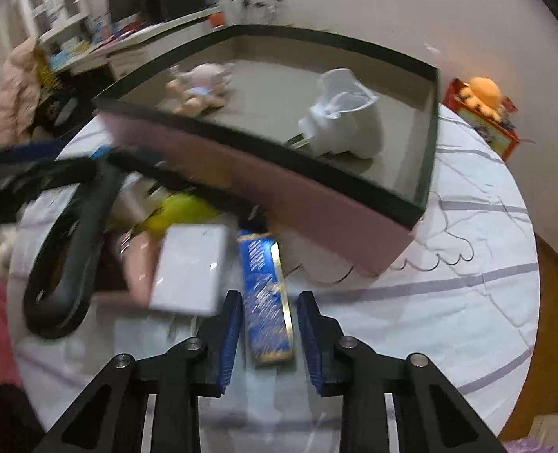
point (215,85) → point (95,219) length (cm) = 17.3
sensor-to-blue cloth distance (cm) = no blue cloth visible
flat blue-and-gold foil box (x, y) = (267,295)
